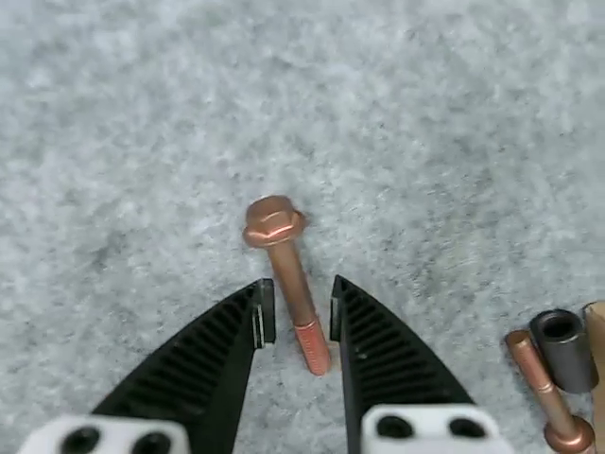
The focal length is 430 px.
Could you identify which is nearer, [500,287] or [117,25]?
[117,25]

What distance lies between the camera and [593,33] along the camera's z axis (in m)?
0.146

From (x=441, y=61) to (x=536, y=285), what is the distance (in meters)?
0.101

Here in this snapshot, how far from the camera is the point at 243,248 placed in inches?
6.01

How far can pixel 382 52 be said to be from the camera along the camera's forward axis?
0.137 m

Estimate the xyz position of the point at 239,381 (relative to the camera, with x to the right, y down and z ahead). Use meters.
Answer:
(-0.012, 0.040, 0.109)

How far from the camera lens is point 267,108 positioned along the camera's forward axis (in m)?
0.137

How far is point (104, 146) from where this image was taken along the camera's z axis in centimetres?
13.2

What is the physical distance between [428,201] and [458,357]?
0.252 ft

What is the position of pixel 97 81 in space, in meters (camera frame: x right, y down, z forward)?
(-0.056, -0.041, 0.126)

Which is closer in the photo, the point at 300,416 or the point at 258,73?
the point at 258,73

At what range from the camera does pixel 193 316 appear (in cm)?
15.9

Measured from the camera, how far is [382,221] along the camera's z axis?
0.160 meters

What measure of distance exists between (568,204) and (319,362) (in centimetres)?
11.4

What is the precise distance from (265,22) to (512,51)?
3.29 inches

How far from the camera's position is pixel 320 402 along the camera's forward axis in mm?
186

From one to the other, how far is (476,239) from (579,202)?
42 millimetres

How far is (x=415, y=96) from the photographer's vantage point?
0.473 ft

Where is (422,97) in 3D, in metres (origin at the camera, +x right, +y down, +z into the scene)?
(0.045, -0.041, 0.145)

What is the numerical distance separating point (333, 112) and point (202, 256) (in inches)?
2.62
